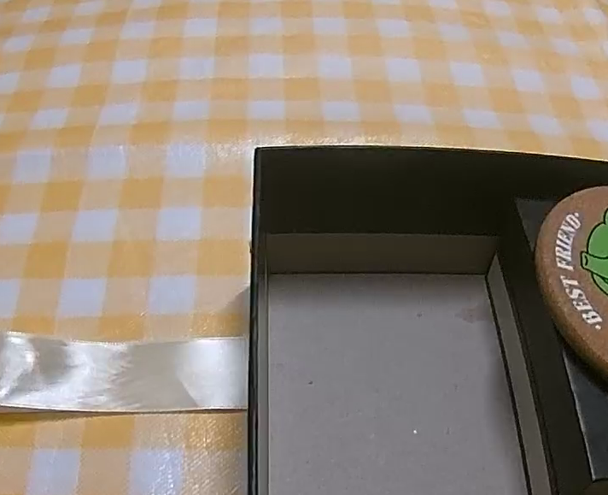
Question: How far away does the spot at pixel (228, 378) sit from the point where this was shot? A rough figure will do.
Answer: 24 centimetres from the camera.

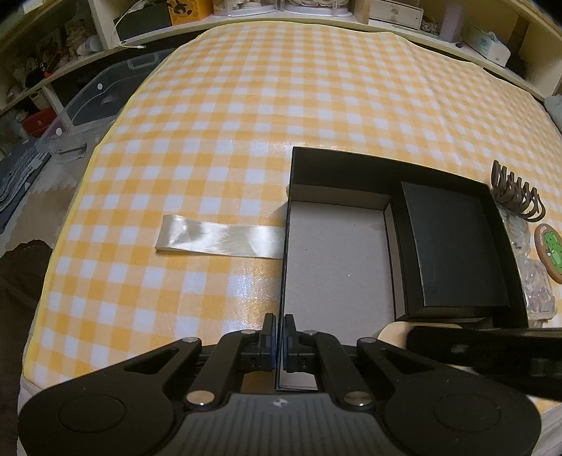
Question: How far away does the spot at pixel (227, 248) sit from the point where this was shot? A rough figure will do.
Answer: 23 centimetres from the camera.

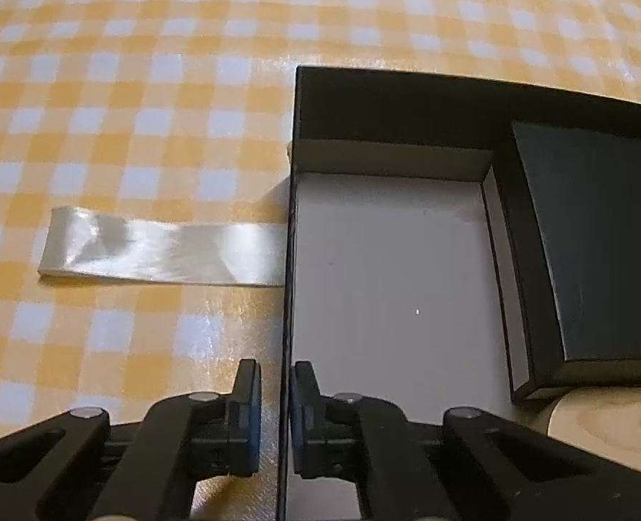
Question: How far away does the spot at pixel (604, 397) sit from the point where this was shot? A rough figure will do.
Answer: 19 centimetres from the camera.

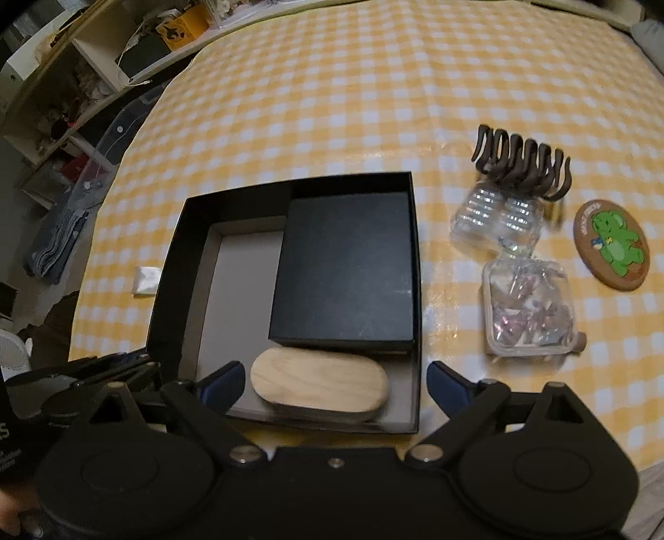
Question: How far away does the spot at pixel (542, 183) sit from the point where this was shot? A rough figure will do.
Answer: 21 centimetres from the camera.

